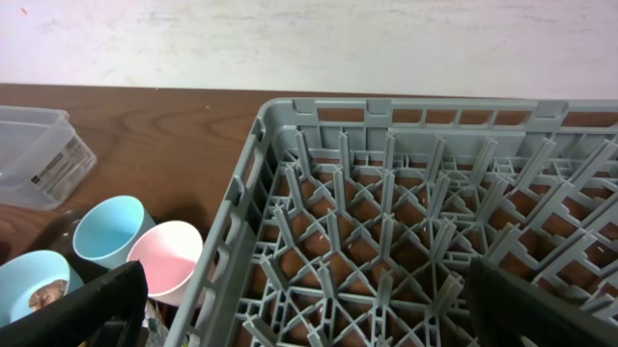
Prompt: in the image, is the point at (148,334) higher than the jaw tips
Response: no

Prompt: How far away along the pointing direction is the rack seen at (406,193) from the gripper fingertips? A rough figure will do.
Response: 27 cm

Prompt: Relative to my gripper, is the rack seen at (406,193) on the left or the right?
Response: right

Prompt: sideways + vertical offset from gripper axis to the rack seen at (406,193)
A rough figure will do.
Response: right by 12 cm, down by 11 cm

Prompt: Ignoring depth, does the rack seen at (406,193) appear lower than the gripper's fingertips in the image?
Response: no

